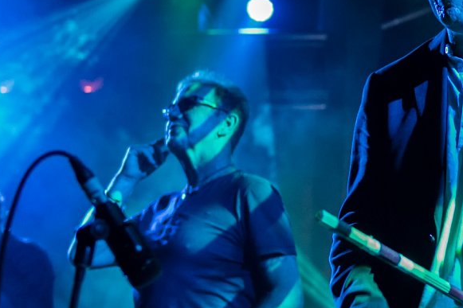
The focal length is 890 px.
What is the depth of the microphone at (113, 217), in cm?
214.6
